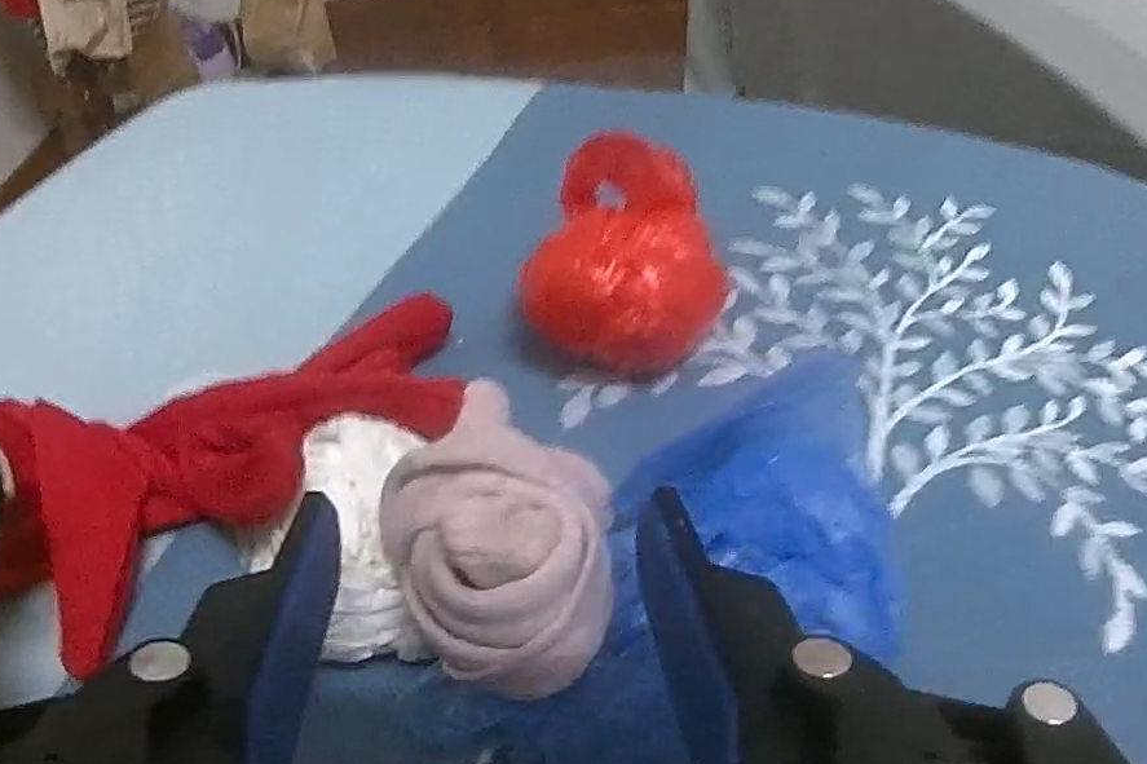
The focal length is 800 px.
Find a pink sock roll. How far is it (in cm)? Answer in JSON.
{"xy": [508, 562], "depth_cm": 11.2}
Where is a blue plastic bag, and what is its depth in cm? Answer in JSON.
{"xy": [773, 511], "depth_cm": 12.5}
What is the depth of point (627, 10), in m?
2.016
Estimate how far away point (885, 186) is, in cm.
28.3
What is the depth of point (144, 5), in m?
1.453
